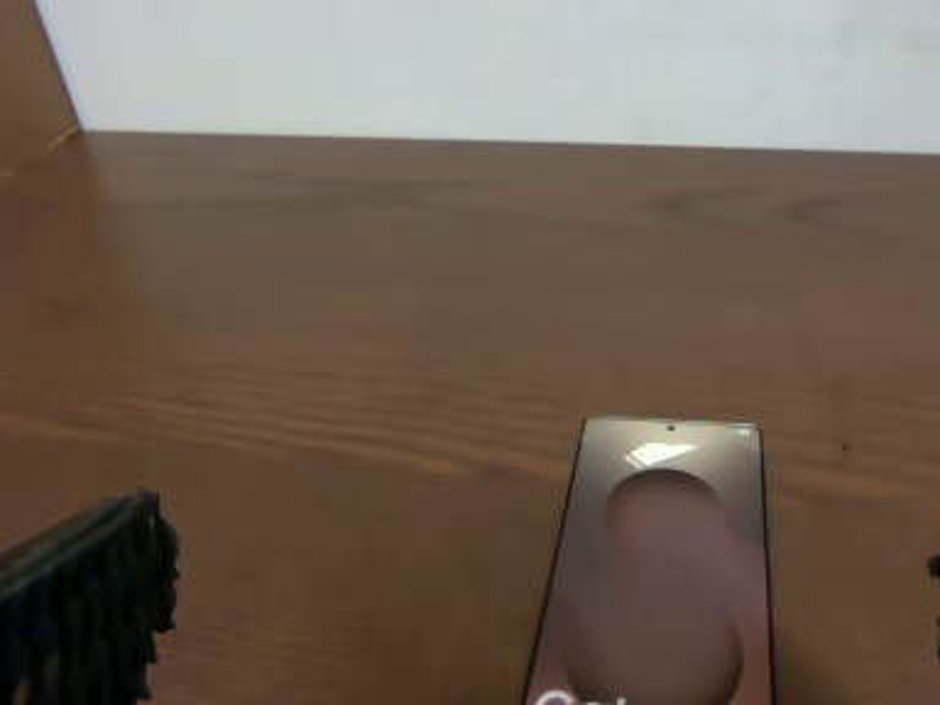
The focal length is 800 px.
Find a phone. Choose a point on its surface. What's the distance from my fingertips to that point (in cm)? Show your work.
Where the fingertips would meet: at (566, 548), depth: about 9.5 cm
Phone: at (652, 632), depth: about 26.1 cm
Forward = object depth - fingertip depth = 26.1 - 9.5 = 16.6 cm
Right of the fingertips: about 2.7 cm
Down from the fingertips: about 8.7 cm
Total distance = sqrt(forward^2 + right^2 + down^2) = sqrt(16.6^2 + 2.7^2 + 8.7^2) = 18.9 cm
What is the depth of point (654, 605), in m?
0.27
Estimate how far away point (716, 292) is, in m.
0.44
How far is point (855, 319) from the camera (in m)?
0.41
